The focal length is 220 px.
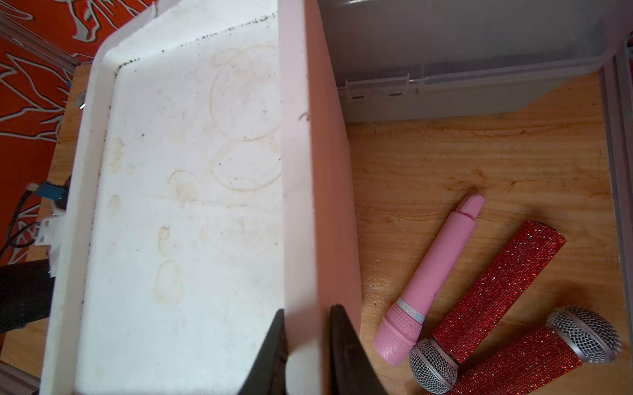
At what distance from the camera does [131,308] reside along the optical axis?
13.9cm

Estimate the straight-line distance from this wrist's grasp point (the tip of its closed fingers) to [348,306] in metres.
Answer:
0.05

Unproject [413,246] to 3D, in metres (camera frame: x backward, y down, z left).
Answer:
(-0.324, 0.073, -0.148)

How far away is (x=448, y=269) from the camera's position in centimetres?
28.7

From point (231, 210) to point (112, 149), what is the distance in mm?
124

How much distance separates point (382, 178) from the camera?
0.35m

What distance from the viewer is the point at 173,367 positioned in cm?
12.5

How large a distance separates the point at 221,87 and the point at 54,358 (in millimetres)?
194

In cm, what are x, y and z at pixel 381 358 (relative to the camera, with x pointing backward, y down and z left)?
(-31.1, 21.8, -9.8)

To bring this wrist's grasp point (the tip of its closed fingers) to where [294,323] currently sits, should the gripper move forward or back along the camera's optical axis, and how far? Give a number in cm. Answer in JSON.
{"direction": "back", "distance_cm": 1.8}

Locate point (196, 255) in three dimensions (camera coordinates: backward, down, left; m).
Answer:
(-0.132, 0.035, 0.068)

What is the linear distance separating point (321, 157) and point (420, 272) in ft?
0.87

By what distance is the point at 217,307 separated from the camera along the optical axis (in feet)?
0.40

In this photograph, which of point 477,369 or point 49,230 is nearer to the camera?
point 49,230

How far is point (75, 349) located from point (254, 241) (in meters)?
0.15

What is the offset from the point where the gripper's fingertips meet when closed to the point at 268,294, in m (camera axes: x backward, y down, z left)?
(-0.021, -0.001, 0.023)

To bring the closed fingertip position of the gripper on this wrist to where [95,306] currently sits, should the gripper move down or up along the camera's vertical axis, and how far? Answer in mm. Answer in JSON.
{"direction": "down", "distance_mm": 21}

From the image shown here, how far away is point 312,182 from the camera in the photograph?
0.09 metres

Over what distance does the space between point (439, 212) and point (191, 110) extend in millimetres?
327

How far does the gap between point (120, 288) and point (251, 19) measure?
18.7 cm

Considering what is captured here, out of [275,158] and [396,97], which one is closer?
[275,158]

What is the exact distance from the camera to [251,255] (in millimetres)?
122

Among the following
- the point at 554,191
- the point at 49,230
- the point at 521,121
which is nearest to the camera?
the point at 49,230

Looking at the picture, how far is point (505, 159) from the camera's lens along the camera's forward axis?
1.018 ft

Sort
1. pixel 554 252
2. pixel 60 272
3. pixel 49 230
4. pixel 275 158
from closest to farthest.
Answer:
1. pixel 275 158
2. pixel 60 272
3. pixel 49 230
4. pixel 554 252

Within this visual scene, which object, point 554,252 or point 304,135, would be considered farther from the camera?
point 554,252

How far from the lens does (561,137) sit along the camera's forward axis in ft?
0.98
